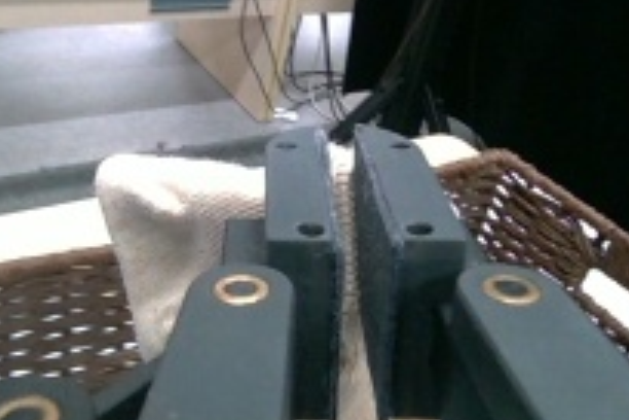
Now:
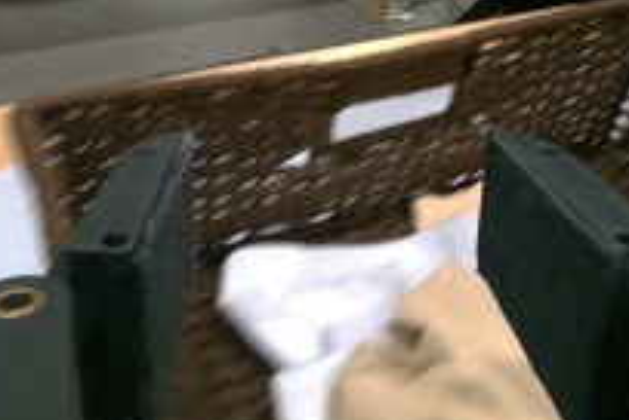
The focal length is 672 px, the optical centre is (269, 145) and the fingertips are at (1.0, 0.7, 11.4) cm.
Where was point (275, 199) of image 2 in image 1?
[136, 361]
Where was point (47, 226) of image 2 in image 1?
out of view
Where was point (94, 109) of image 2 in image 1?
out of view
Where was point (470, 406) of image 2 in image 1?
out of view
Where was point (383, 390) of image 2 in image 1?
out of view
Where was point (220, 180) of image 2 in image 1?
[78, 350]
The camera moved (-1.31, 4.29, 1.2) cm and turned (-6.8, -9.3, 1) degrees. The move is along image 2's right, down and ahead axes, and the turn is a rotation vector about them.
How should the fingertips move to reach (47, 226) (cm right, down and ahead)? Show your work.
In image 1: out of view, so can't triangulate
Estimated depth ≈ 22.0 cm
Right of the camera = (x − centre x) × depth ÷ focal length = (47 − 269) × 22.0 ÷ 672 = -7.3 cm
Down from the camera = (y − centre y) × depth ÷ focal length = (226 − 145) × 22.0 ÷ 672 = 2.7 cm
From the fingertips = (right, down, depth) − fingertips = (-7.3, 2.7, 22.0) − (1.0, 0.7, 11.4) = (-8.3, 2.0, 10.6) cm
Between the fingers? no
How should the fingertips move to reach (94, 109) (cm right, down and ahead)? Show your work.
In image 1: out of view, so can't triangulate
Estimated depth ≈ 28.1 cm
Right of the camera = (x − centre x) × depth ÷ focal length = (94 − 269) × 28.1 ÷ 672 = -7.3 cm
Down from the camera = (y − centre y) × depth ÷ focal length = (109 − 145) × 28.1 ÷ 672 = -1.5 cm
From the fingertips = (right, down, depth) − fingertips = (-7.3, -1.5, 28.1) − (1.0, 0.7, 11.4) = (-8.3, -2.2, 16.7) cm
Between the fingers? no
